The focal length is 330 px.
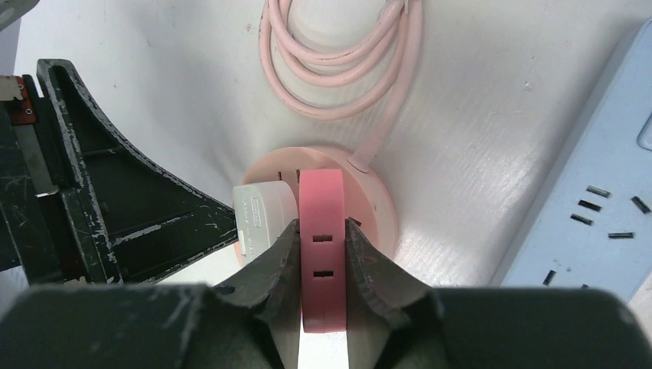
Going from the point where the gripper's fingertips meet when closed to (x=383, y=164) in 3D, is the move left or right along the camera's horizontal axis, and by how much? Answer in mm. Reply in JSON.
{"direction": "right", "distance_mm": 34}

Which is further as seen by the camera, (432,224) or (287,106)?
(287,106)

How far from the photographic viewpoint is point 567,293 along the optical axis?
3.5 centimetres

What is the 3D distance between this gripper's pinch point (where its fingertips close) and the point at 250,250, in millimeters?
45

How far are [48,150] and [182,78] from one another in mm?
122

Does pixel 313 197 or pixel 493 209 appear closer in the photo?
pixel 313 197

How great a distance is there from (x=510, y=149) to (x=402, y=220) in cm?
6.4

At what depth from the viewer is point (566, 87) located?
0.144 m

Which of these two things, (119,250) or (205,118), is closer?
(119,250)

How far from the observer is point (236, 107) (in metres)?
0.216

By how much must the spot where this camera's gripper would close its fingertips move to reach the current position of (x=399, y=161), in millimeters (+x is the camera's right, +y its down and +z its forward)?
(42, -29, 30)

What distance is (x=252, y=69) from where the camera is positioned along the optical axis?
8.22 inches

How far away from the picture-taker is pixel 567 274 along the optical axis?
13.1 centimetres

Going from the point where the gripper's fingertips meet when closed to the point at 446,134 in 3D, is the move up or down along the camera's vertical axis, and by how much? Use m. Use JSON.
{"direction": "up", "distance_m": 0.041}

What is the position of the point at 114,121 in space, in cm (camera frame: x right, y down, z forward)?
(-16.8, -4.8, 27.0)

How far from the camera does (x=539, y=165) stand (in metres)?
0.152

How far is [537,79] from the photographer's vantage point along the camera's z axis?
148mm

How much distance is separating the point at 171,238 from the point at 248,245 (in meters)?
0.036

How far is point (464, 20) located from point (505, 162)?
7.0 cm

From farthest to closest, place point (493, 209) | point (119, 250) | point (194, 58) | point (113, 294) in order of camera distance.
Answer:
point (194, 58) > point (493, 209) > point (119, 250) > point (113, 294)

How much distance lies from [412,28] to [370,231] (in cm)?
10.3

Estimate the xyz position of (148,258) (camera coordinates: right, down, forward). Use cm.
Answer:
(-7.8, 3.5, 14.8)

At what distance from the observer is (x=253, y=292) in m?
0.073

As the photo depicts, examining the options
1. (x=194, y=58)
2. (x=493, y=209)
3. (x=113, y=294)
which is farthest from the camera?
(x=194, y=58)

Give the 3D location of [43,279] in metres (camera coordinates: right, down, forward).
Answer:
(-0.099, 0.035, 0.117)

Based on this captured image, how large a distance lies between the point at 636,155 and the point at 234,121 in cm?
19.9

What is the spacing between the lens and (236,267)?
0.773 feet
